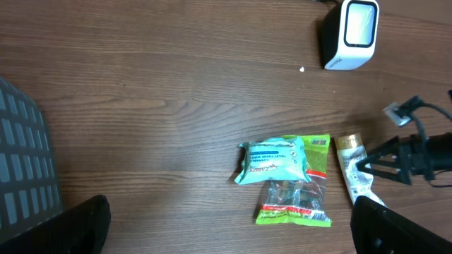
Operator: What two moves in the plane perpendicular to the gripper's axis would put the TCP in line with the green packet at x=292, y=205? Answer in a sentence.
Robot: To line the gripper up with the green packet at x=292, y=205 in its own frame, it should move 4.6 inches right and 9.1 inches down.
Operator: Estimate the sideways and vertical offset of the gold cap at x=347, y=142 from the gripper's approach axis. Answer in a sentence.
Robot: The sideways and vertical offset from the gripper's axis to the gold cap at x=347, y=142 is 9.2 inches right and 5.8 inches down.
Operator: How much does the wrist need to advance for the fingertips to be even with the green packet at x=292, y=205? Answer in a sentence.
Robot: The fingertips would come level with the green packet at x=292, y=205 after a forward move of 9.2 inches.
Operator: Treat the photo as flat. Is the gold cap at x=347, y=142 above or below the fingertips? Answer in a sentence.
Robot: In the photo, the gold cap at x=347, y=142 is above the fingertips.
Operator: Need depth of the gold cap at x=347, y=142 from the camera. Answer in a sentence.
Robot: The camera is separated from the gold cap at x=347, y=142 by 17.4 inches.
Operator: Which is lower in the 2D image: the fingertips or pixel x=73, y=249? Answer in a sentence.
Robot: In the 2D image, pixel x=73, y=249 appears lower than the fingertips.
